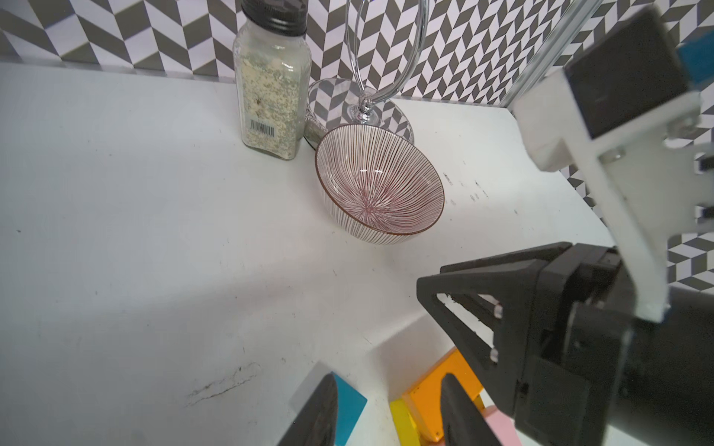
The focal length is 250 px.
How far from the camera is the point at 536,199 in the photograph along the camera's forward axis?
417mm

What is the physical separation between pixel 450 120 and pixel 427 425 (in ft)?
1.424

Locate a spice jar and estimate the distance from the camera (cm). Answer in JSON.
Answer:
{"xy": [270, 89], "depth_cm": 19.8}

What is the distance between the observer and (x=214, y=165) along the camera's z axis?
0.731ft

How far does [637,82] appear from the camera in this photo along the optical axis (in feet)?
0.259

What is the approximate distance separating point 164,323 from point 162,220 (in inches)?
2.91

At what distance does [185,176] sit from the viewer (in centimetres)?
20.8

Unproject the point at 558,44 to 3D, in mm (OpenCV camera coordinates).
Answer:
(343, -378, 501)

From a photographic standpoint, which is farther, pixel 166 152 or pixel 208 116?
pixel 208 116

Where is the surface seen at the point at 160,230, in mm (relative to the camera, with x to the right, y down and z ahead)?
(-164, -10, 181)

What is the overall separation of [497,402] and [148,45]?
15.95 inches

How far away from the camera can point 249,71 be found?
0.619 ft

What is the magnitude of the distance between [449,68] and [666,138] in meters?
0.455

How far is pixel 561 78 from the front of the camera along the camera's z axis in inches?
3.66

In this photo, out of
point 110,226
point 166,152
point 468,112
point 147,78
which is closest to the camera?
point 110,226

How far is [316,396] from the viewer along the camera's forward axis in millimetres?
79

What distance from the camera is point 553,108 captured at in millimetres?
95

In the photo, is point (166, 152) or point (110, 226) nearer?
point (110, 226)
